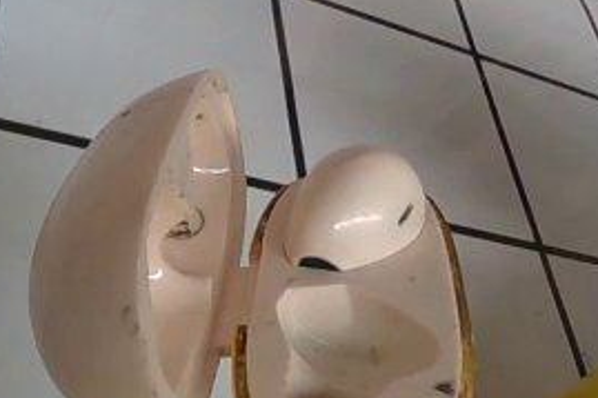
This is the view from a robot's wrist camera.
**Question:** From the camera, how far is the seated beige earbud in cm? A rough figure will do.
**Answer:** The image puts the seated beige earbud at a depth of 9 cm.

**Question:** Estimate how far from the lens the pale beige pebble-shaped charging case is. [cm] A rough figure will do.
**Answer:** The distance between the camera and the pale beige pebble-shaped charging case comes out to 9 cm.

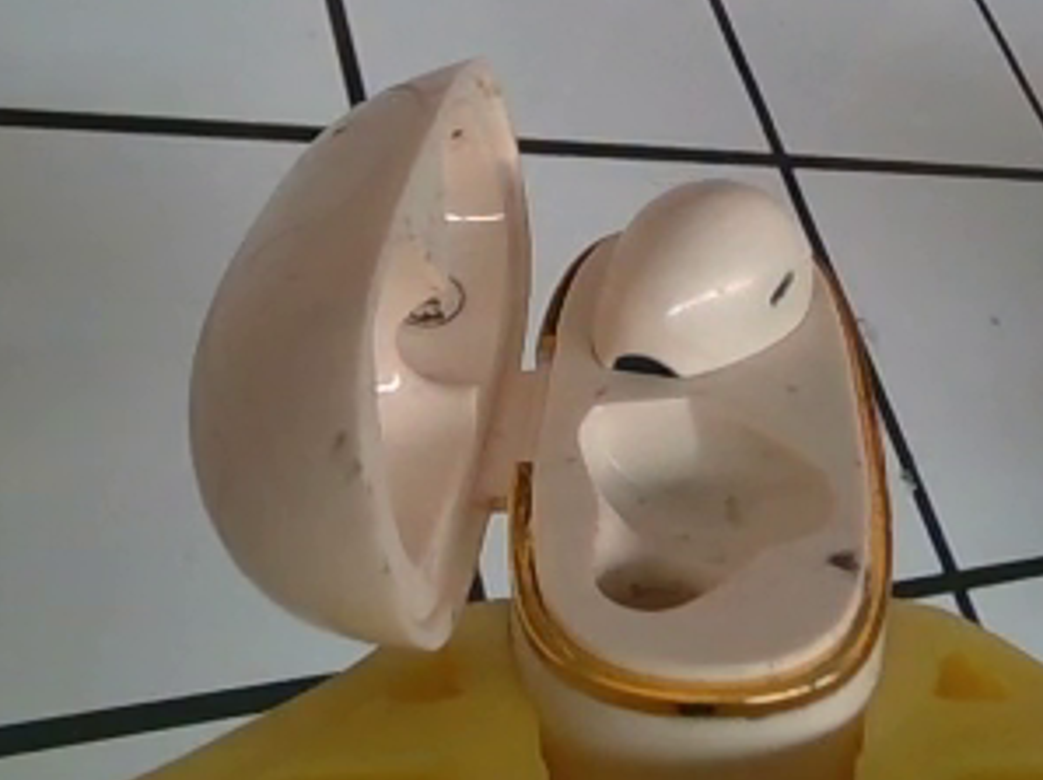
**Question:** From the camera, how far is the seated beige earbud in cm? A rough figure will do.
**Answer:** The image puts the seated beige earbud at a depth of 10 cm.

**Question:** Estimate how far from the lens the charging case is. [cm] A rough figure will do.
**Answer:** The distance between the camera and the charging case comes out to 9 cm.

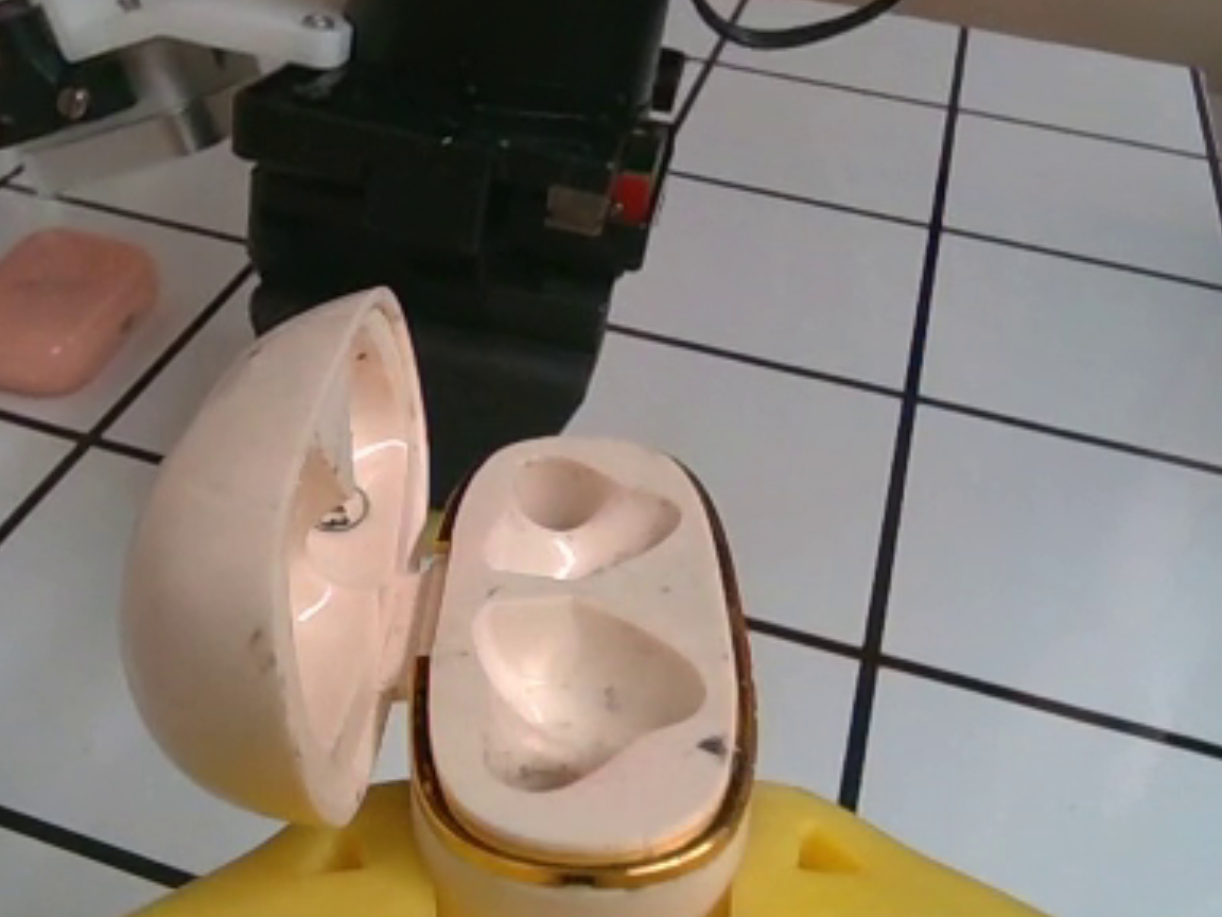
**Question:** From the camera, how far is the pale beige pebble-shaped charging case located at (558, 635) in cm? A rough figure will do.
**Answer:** The image puts the pale beige pebble-shaped charging case located at (558, 635) at a depth of 9 cm.

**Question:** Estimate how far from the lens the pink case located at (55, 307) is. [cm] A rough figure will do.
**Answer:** The distance between the camera and the pink case located at (55, 307) comes out to 33 cm.

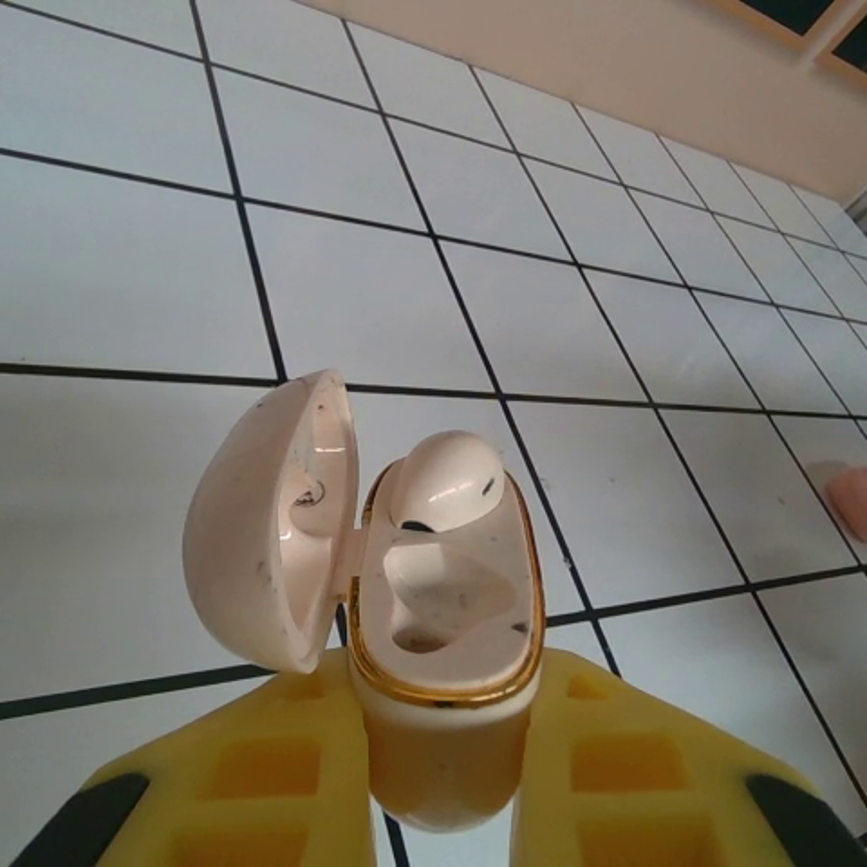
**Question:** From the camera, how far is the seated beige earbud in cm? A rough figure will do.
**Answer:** The image puts the seated beige earbud at a depth of 10 cm.

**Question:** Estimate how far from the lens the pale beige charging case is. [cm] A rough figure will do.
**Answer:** The distance between the camera and the pale beige charging case comes out to 9 cm.

